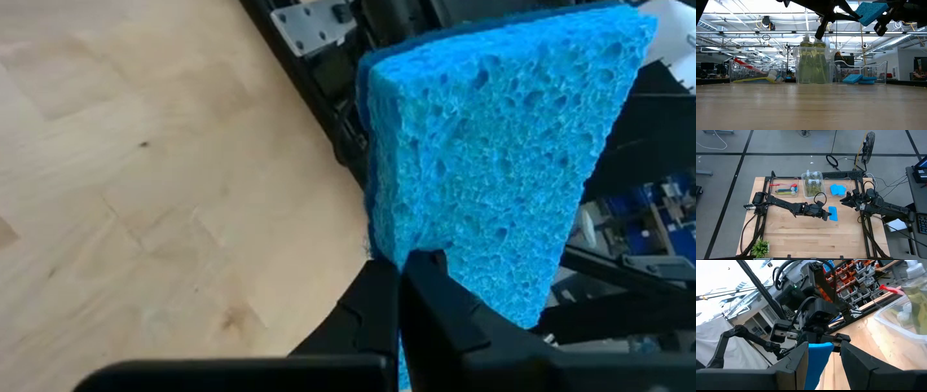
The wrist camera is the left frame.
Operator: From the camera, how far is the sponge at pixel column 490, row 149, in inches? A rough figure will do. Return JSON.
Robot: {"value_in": 4}
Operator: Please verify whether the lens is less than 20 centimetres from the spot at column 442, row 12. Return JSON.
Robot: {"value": false}
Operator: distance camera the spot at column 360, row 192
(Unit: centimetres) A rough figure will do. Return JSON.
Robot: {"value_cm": 46}
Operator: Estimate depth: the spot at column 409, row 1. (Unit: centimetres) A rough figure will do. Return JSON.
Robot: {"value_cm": 37}
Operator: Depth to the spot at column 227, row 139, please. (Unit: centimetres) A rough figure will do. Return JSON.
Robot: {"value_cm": 34}
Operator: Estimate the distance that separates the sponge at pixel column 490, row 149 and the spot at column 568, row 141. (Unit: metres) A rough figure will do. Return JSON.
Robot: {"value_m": 0.02}
